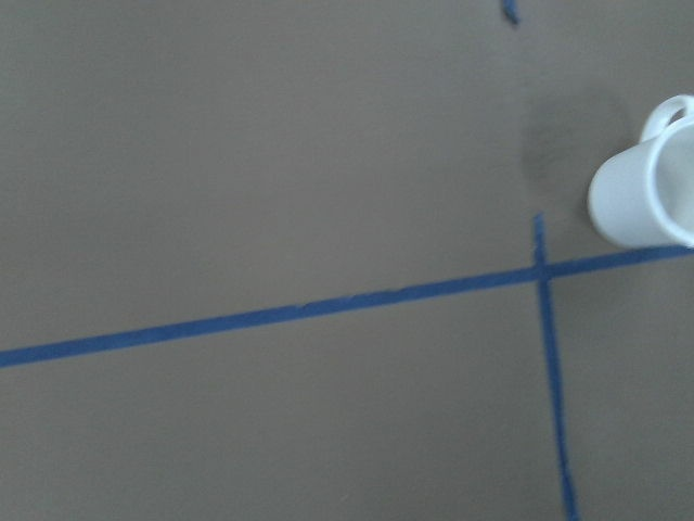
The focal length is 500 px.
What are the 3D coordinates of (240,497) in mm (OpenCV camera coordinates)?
(-69, 152, 326)

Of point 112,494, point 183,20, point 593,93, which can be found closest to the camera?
point 112,494

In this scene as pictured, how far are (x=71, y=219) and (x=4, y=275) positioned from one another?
0.054 m

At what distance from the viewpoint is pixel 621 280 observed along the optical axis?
354 mm

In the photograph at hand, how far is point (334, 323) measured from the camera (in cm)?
33.8

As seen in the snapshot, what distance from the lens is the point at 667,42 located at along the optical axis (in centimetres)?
37.1

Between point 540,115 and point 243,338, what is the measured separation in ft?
0.849

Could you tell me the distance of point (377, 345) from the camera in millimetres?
339

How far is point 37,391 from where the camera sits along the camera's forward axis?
12.61 inches

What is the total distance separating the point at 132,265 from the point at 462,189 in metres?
0.227

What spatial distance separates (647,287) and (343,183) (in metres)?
0.227

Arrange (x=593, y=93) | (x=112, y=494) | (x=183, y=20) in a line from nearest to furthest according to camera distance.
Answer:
(x=112, y=494) < (x=183, y=20) < (x=593, y=93)

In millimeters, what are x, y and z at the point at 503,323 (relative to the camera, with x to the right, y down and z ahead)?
(107, 42, 347)

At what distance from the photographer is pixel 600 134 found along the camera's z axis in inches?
14.23

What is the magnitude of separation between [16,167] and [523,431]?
0.379m

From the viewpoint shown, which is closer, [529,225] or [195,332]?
[195,332]

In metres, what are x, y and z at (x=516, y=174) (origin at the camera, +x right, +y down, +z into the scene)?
(0.119, -0.063, 0.354)

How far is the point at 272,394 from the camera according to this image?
332mm

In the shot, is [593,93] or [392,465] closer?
[392,465]

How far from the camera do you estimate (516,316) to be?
0.348 m

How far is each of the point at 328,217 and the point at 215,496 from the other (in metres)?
0.196

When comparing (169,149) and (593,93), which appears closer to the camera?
(169,149)

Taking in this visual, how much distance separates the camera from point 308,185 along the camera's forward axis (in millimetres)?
343
